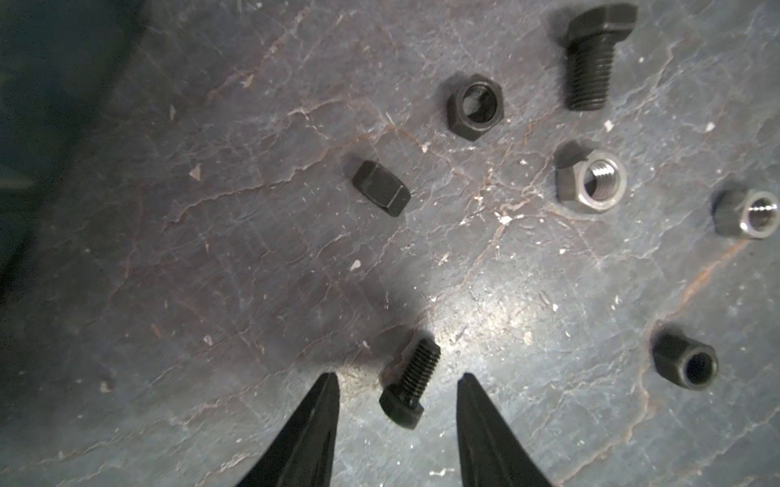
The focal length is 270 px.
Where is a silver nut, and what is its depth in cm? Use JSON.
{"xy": [591, 183], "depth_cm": 12.8}
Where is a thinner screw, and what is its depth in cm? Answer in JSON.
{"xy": [399, 401], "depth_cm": 11.2}
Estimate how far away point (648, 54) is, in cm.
12.7
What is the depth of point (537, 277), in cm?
13.0
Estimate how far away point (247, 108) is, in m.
0.114
